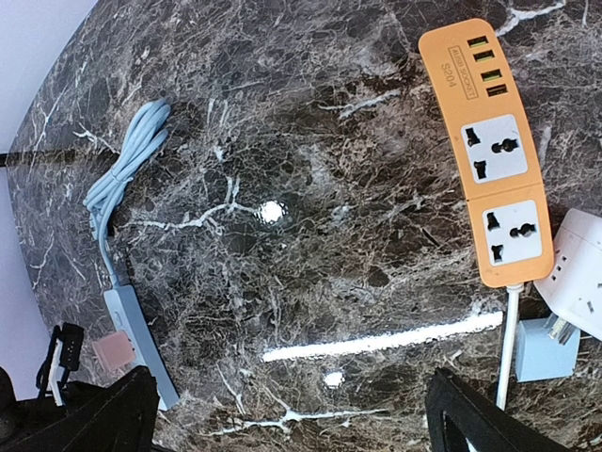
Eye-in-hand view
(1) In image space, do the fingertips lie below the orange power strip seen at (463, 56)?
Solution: yes
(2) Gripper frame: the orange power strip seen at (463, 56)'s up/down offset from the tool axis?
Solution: up 111 mm
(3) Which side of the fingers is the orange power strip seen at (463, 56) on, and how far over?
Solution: right 98 mm
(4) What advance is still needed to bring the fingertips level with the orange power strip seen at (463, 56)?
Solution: 116 mm
